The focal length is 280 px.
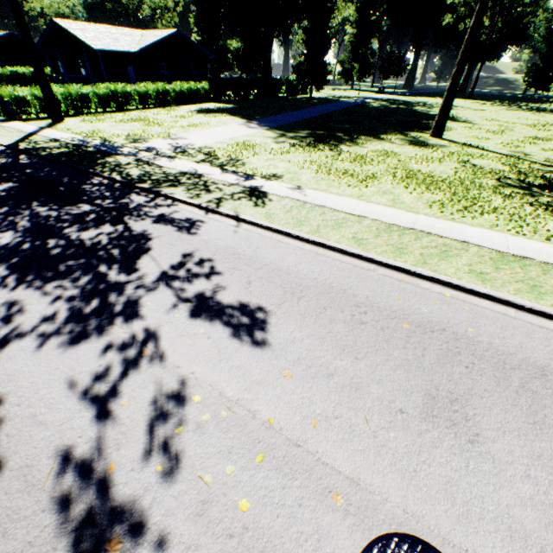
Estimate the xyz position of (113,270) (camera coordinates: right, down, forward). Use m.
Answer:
(-3.48, -0.14, 5.90)

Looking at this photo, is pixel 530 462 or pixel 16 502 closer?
pixel 16 502

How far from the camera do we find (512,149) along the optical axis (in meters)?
17.0

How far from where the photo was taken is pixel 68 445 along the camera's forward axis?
10.5ft

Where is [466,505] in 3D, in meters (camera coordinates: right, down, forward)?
(1.96, 2.36, 2.86)

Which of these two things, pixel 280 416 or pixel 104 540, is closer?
pixel 104 540

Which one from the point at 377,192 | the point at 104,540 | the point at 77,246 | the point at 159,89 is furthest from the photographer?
the point at 159,89

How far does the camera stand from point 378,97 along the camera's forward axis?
48.1m

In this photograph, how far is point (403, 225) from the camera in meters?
7.81

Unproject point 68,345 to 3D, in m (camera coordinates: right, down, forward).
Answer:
(-3.24, 1.07, 4.31)

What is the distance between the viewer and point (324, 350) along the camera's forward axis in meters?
4.38

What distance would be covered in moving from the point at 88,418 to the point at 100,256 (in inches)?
158

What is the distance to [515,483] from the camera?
9.92 ft

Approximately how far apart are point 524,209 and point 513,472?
9.26 metres

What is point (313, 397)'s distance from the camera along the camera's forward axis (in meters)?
3.75

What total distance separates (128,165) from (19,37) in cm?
5763

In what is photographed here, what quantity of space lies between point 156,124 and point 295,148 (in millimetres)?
11442

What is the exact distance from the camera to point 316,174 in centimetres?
1168

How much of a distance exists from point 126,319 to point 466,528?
5206 millimetres

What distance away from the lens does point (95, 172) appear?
10.7 metres

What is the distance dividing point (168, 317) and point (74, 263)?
9.66 feet

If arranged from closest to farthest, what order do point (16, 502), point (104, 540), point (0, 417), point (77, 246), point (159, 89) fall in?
point (104, 540), point (16, 502), point (0, 417), point (77, 246), point (159, 89)
